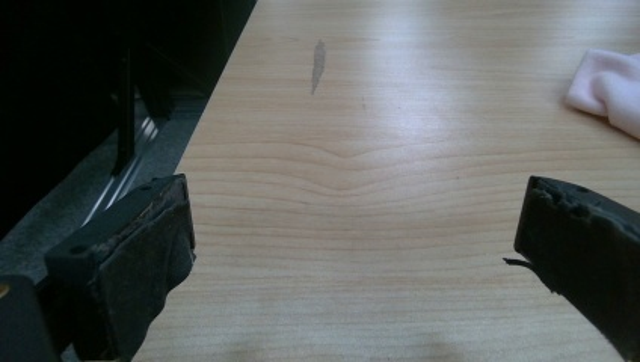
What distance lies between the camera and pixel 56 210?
3.198 feet

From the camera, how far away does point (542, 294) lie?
12.6 cm

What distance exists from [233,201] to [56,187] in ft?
3.886

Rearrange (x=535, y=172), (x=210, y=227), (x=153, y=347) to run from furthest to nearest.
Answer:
(x=535, y=172) > (x=210, y=227) > (x=153, y=347)

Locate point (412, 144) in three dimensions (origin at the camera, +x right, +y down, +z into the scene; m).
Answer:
(0.054, -0.022, 0.190)

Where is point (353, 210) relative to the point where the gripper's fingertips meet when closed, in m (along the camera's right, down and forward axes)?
(0.006, 0.012, 0.044)

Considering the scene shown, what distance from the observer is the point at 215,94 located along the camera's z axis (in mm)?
231

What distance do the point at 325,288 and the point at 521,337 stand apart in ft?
0.235

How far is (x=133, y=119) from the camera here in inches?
44.24

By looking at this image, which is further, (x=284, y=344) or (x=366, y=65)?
(x=366, y=65)

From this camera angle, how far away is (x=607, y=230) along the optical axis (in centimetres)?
6.3

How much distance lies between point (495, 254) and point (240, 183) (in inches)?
4.85

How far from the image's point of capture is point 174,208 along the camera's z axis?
0.263 feet

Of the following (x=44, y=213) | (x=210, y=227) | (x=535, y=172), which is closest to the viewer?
(x=210, y=227)

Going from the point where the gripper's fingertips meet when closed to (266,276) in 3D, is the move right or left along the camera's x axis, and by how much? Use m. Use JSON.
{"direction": "left", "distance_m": 0.032}

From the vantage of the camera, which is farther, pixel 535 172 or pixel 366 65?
pixel 366 65

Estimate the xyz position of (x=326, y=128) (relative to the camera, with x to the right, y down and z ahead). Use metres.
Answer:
(0.004, -0.032, 0.201)

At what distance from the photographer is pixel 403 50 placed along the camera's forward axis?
0.910 ft

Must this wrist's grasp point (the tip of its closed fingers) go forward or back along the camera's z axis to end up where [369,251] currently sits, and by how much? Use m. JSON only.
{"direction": "forward", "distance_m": 0.029}

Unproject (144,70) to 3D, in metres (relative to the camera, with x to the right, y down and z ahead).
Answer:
(-0.632, -0.400, 1.169)

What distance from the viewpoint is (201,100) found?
134.8cm

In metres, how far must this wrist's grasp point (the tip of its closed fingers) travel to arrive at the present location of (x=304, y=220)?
0.047

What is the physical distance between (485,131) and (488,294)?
109mm

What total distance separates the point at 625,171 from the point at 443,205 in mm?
106

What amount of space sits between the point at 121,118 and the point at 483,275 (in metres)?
1.238

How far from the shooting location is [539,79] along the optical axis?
242mm
